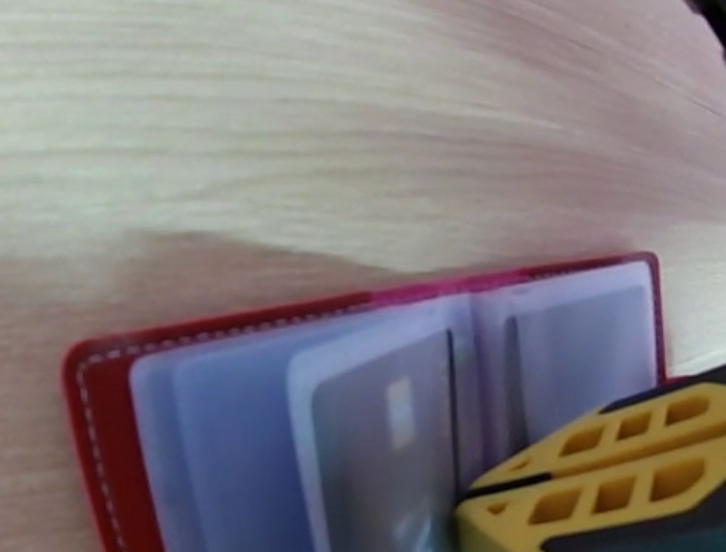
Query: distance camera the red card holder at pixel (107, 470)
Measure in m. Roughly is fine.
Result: about 0.08 metres
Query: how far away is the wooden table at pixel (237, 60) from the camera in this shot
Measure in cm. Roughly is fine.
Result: about 11 centimetres
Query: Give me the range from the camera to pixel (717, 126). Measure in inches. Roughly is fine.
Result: about 8 inches
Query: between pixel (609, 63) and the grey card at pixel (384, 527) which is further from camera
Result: pixel (609, 63)
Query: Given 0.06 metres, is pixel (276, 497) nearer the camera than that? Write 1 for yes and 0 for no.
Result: 0
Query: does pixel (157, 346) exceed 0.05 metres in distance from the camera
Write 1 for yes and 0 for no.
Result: 1
